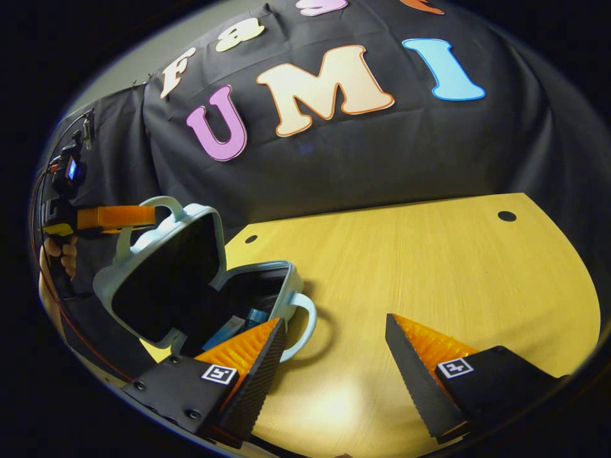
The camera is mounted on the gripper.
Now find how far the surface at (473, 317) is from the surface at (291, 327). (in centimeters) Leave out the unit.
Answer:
35.1
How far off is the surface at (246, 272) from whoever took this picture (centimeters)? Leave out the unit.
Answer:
48.1
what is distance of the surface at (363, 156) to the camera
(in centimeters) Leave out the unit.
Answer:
57.3
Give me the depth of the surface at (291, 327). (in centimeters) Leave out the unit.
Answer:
37.2
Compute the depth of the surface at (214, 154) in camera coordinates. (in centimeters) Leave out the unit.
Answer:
70.6
